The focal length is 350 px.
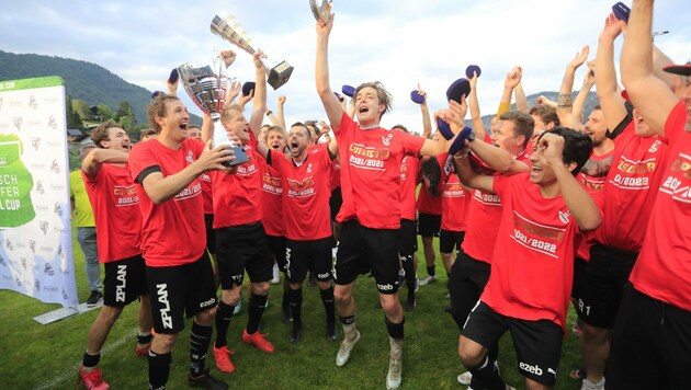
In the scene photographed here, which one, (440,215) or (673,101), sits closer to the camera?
(673,101)

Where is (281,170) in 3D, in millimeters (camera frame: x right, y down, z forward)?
(-879, -338, 4812)

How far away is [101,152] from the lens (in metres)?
3.50

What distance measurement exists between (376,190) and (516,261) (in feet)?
5.05

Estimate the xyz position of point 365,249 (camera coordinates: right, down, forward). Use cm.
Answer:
(22, 59, 383)

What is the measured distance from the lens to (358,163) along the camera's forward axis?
377cm

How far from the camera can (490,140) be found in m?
3.80

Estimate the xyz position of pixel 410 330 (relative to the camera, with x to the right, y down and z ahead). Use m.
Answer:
(0.92, 1.92, 4.98)

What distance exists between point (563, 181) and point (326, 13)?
248 cm

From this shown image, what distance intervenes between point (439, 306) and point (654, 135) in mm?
3928

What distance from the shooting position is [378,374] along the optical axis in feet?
13.0

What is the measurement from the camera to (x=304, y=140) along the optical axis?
191 inches

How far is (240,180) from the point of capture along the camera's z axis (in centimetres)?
448

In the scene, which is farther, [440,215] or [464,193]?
[440,215]

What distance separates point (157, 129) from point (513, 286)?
3.49 meters

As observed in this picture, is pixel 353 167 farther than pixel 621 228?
Yes

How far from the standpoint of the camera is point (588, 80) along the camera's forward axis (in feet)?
14.8

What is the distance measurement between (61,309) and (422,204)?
259 inches

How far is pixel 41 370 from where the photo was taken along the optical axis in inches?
166

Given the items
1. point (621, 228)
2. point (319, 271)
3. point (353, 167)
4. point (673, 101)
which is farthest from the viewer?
point (319, 271)

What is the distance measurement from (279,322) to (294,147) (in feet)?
8.77

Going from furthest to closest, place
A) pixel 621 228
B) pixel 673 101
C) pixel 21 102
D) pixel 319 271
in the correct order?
pixel 21 102 → pixel 319 271 → pixel 621 228 → pixel 673 101

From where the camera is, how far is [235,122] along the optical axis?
3.93 metres
